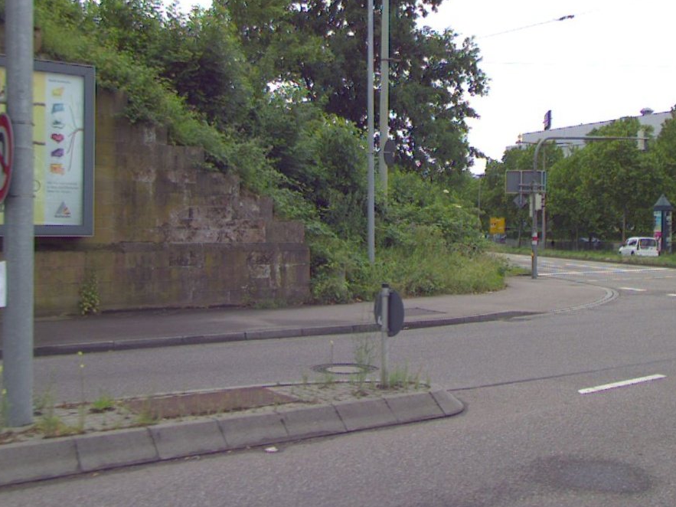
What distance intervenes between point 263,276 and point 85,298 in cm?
353

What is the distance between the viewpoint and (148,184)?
13659mm

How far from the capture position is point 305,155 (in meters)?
19.6

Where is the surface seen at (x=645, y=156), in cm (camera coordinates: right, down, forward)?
(2842, -864, 6972)

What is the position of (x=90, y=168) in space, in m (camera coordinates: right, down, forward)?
(-4.30, -1.42, 13.01)

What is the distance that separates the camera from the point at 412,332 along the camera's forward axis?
37.9 ft

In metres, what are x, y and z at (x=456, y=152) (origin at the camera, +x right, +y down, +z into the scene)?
(6.73, -5.54, 42.66)

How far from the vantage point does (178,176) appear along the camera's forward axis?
45.9 ft

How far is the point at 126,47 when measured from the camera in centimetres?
1381

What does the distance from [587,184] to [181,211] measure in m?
66.9

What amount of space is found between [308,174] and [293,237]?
3770mm

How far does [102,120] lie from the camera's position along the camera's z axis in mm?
13152

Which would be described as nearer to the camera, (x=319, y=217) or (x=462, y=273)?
(x=319, y=217)

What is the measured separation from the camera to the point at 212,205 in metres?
14.4

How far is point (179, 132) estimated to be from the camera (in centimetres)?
1413

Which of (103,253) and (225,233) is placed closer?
(103,253)

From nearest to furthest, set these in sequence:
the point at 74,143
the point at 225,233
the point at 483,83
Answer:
the point at 74,143, the point at 225,233, the point at 483,83

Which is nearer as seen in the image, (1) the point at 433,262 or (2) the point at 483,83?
(1) the point at 433,262

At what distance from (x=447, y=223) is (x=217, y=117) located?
8446mm

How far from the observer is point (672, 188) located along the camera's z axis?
71.0 metres

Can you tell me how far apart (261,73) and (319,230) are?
6487 mm

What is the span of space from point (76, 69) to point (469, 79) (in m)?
38.6

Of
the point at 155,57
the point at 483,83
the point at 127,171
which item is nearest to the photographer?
the point at 127,171
